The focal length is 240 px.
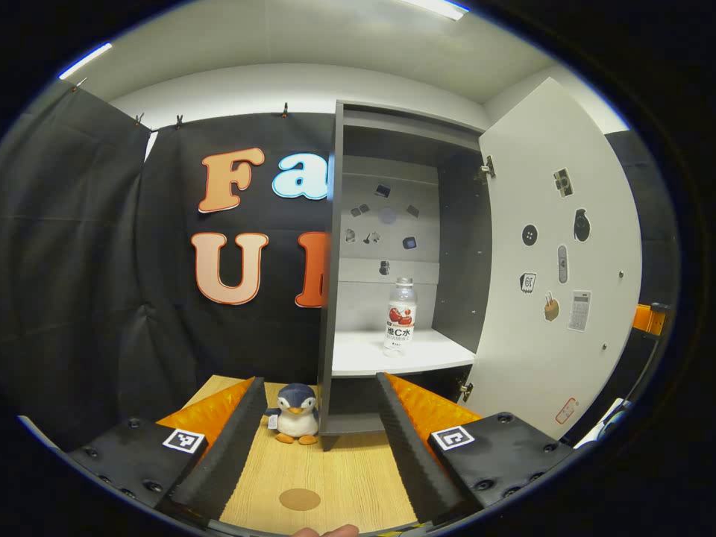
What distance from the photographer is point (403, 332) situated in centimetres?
51.3

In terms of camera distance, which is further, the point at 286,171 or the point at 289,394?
the point at 286,171

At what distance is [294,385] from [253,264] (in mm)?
525

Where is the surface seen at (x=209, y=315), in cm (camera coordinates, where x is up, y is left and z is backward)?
(-22.0, 59.1, -80.5)

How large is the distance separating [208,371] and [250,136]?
4.008ft

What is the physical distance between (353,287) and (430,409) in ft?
1.98

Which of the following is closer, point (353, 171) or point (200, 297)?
point (353, 171)

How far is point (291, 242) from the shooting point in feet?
2.78

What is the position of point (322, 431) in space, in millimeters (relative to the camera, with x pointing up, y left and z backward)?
(-426, 61, -425)

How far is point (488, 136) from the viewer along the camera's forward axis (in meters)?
0.44

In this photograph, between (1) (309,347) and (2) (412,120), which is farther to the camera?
(1) (309,347)

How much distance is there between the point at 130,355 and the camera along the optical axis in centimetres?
55.0

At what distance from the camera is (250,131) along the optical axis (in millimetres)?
830

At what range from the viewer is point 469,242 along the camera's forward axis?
0.59 m

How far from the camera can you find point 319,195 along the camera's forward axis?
87.8cm

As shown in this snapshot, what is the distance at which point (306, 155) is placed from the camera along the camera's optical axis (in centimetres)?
87.7

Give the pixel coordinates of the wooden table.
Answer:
[349,478]

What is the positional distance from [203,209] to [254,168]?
288 mm
